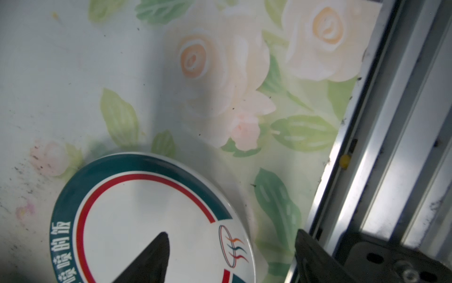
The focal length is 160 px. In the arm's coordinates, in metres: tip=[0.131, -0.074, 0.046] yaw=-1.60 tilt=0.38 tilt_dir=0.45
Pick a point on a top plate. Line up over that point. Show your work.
Top plate: at (134, 196)
Spot straight below the gripper: (233, 217)
Error right in the image ≈ -0.088 m
Error up in the image ≈ 0.005 m
Image right, in the arm's axes = (cos(yaw), sin(yaw)) = (cos(-1.60), sin(-1.60)) = (-0.029, -1.000)
Image up, in the arm's axes = (-sin(yaw), cos(yaw)) = (1.000, -0.029)
Move = error right × image right + error up × image up = -0.088 × (-0.029, -1.000) + 0.005 × (1.000, -0.029) = (0.008, 0.088) m
Goal = tip + move = (0.131, -0.074) + (0.008, 0.088) = (0.139, 0.014) m
Distance to move = √(0.008² + 0.088²) = 0.088 m
Lined up before moving (within 0.02 m)? 0.088 ≥ 0.02, so no
